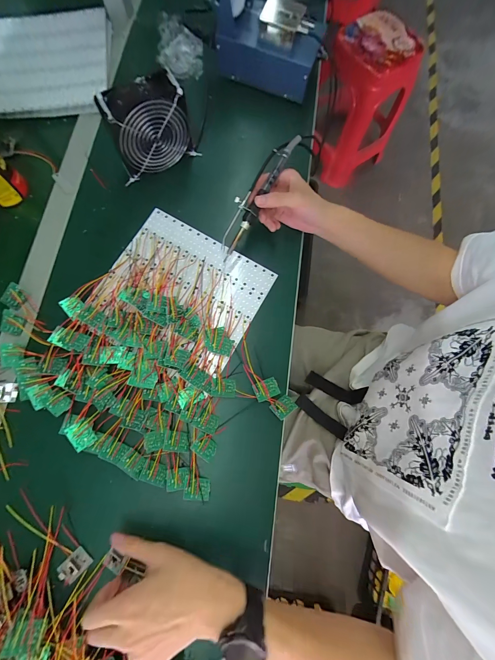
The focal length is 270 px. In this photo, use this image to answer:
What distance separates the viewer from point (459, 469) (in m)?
0.250

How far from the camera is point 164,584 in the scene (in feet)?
0.960

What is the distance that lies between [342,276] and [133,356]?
1005 mm

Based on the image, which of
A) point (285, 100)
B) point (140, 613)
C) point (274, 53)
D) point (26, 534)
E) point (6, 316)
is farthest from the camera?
point (285, 100)

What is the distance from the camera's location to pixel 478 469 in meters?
0.234

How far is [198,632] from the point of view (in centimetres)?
28.3

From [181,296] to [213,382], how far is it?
0.148 meters

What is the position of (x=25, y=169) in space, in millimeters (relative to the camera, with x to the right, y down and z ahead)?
(-406, -295, 487)

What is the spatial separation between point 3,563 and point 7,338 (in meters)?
0.287

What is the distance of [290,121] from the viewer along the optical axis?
613 mm

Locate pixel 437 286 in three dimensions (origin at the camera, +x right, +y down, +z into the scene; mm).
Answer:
(315, -73, 449)

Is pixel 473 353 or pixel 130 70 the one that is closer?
pixel 473 353

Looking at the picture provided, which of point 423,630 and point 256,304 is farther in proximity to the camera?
point 256,304

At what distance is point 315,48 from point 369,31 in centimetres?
118.2

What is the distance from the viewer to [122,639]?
0.890 ft

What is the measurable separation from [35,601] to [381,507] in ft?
1.382

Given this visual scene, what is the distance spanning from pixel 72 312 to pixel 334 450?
0.498 meters

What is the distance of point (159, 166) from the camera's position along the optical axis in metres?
0.455

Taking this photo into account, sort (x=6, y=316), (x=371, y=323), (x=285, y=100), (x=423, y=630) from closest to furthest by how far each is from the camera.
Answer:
(x=423, y=630)
(x=6, y=316)
(x=285, y=100)
(x=371, y=323)

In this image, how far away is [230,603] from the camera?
286 mm

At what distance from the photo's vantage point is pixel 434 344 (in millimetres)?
357

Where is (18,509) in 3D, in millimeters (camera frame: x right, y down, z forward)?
(-300, 234, 355)
